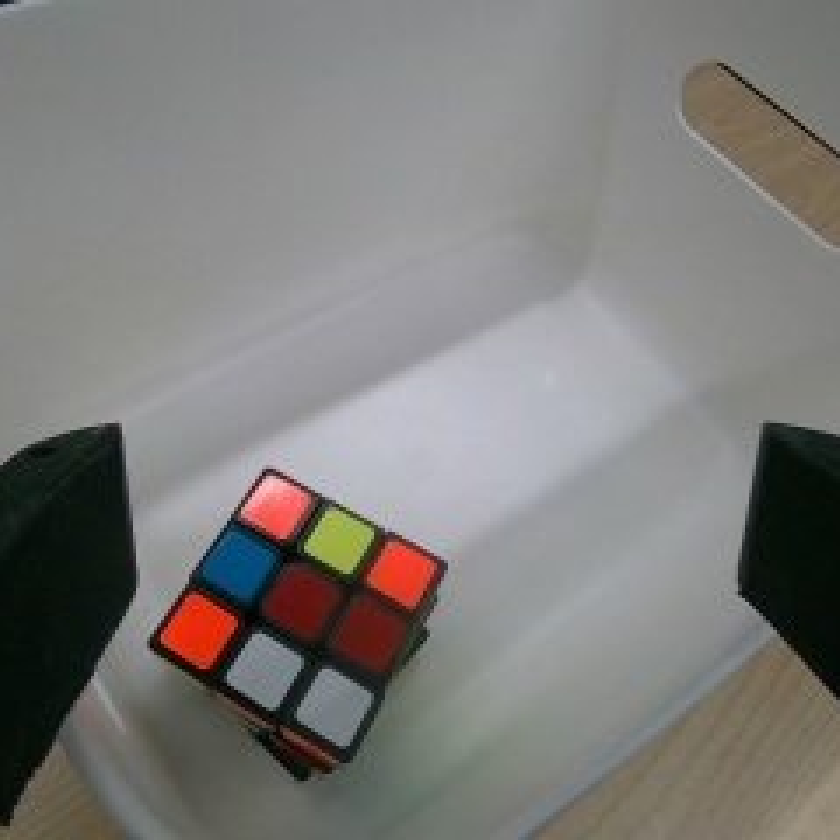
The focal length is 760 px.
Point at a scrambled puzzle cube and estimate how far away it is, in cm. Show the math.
Position in the image: (295, 621)
Edges: (201, 560), (390, 681)
Size in the image = sqrt((390 - 201)^2 + (681 - 560)^2) = 224 px
True size: about 5.6 cm
Depth = focal length * true size / size in the image = 760 * 5.6 / 224 = 19.0 cm
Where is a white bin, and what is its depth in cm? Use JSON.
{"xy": [351, 239], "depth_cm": 28.7}
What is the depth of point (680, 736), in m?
0.248
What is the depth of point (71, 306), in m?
0.222
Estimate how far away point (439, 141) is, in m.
0.276
